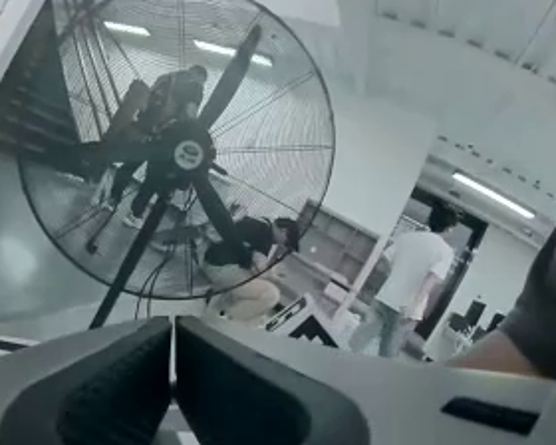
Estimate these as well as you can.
> Give me the depth of the point at (x=340, y=108).
A: 0.83 m B: 3.42 m C: 1.69 m D: 6.93 m
B
> What's the range from the camera to the point at (x=159, y=80)?
A: 0.36 m B: 0.23 m C: 0.56 m
C
> Please tell me the depth of the point at (x=44, y=213) as seen from the camera.
A: 0.14 m B: 0.55 m C: 0.27 m D: 0.07 m
B
> Measure how much further back the point at (x=360, y=165) is relative to the point at (x=433, y=60).
A: 1.29 m B: 0.85 m C: 2.99 m D: 1.97 m
B
> From where this photo was taken, how far away is the point at (x=340, y=283)?
A: 3.36 m B: 0.60 m C: 1.90 m D: 1.07 m
A
> Can you estimate how far the point at (x=225, y=283) is from the point at (x=159, y=80)?
A: 0.30 m B: 0.55 m
B
> Estimate how far from the lens the point at (x=225, y=283) is.
A: 0.47 m B: 0.81 m C: 0.27 m D: 0.16 m
B
